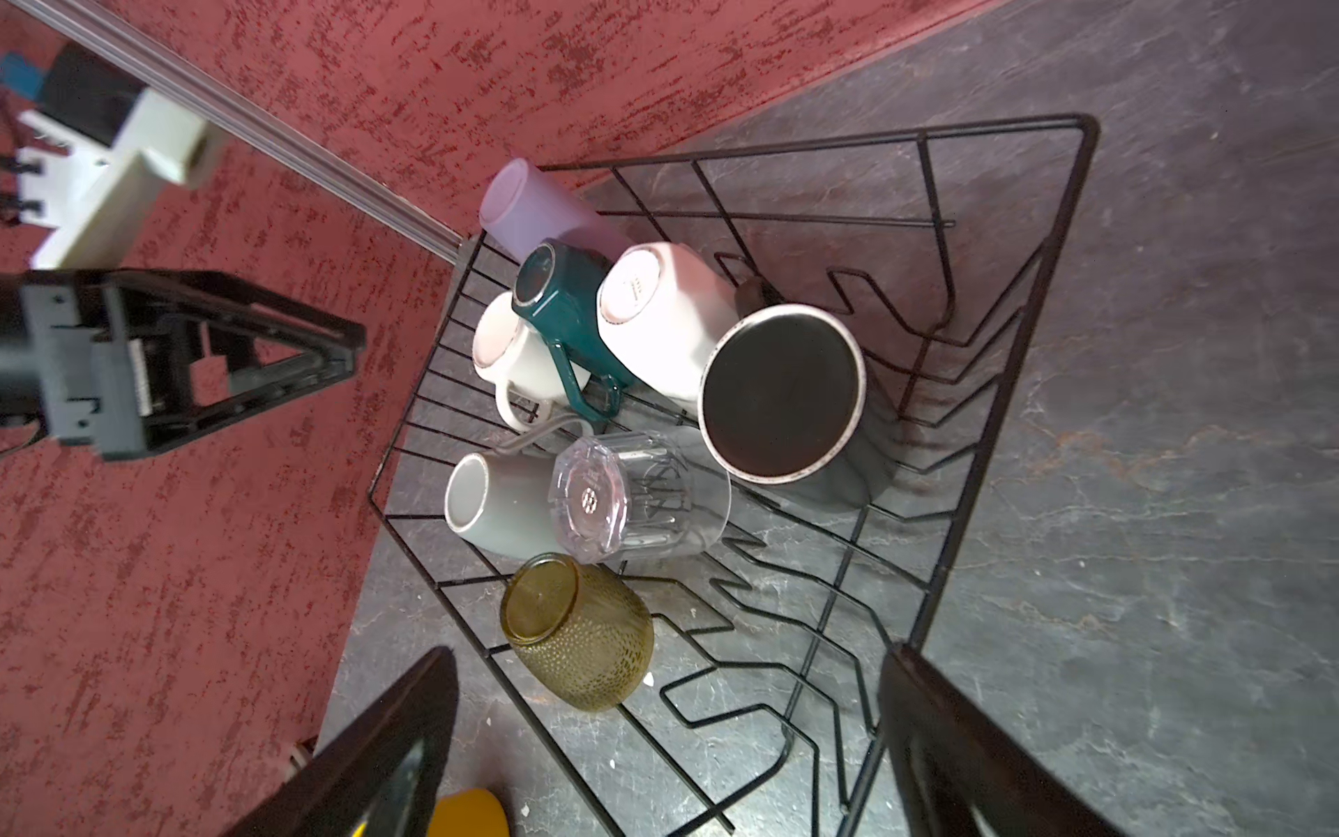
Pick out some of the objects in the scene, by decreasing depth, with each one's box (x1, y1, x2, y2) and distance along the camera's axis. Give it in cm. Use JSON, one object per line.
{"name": "white mug", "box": [472, 292, 590, 432], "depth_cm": 39.1}
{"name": "purple plastic cup", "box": [479, 158, 634, 262], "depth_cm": 36.4}
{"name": "teal mug", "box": [512, 239, 637, 423], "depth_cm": 31.8}
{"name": "white mug", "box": [444, 415, 593, 559], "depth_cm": 31.6}
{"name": "clear glass cup", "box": [549, 426, 732, 563], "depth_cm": 26.4}
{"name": "white mug", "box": [597, 242, 739, 416], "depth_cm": 25.2}
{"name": "amber glass cup", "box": [501, 553, 654, 711], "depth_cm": 24.8}
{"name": "black mug", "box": [698, 304, 899, 511], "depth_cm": 20.9}

